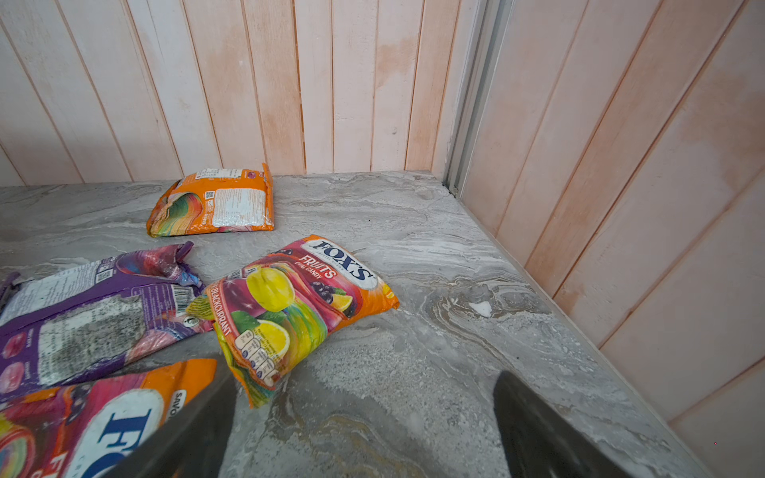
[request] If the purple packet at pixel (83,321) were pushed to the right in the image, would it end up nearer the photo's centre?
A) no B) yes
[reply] B) yes
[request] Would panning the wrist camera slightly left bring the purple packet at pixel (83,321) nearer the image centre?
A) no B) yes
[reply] B) yes
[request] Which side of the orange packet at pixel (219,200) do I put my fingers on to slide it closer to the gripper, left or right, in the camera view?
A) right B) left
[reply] B) left
